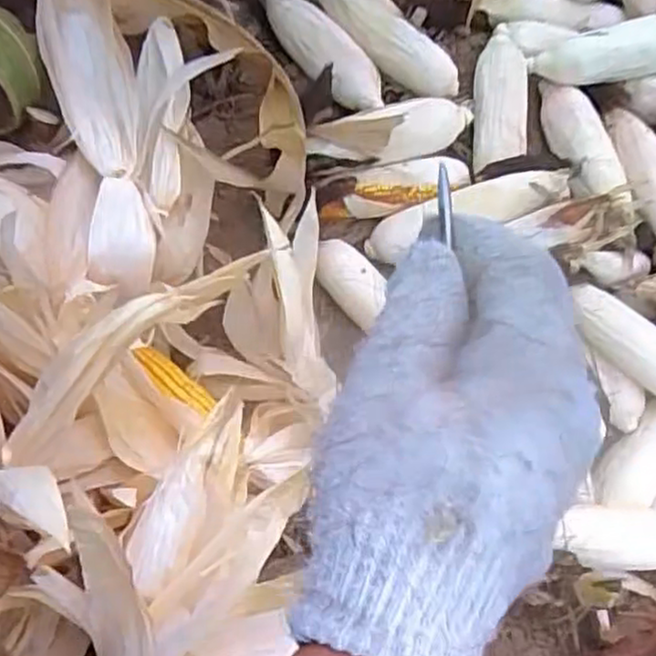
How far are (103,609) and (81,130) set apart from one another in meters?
0.455

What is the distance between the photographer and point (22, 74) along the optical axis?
2.228 ft

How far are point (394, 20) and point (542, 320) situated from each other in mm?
693

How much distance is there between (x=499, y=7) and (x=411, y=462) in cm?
88.1

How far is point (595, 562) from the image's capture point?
26.42 inches

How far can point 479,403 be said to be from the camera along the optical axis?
0.668 feet

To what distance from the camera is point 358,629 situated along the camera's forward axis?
0.186 meters

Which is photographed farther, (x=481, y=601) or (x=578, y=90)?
(x=578, y=90)

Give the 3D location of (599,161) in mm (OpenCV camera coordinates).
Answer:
(301, -184, 807)

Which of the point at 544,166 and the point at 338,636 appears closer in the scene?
the point at 338,636

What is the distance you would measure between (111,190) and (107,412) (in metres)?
0.218

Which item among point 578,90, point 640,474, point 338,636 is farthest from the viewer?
point 578,90

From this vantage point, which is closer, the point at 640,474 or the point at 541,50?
the point at 640,474

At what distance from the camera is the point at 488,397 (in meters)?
0.205

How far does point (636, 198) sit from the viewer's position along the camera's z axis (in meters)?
0.759

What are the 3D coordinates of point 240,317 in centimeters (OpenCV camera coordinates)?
(-9.7, -1.0, 75.6)

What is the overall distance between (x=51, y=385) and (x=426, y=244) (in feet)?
1.187

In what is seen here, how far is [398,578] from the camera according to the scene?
18.7 centimetres

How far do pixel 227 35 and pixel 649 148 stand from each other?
49.5cm

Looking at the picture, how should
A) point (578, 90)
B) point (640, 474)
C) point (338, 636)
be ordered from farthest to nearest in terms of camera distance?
point (578, 90), point (640, 474), point (338, 636)

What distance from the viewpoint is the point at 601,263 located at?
30.49 inches

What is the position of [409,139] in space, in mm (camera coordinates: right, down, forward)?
(86, -202, 771)

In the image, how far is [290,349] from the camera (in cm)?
71.9
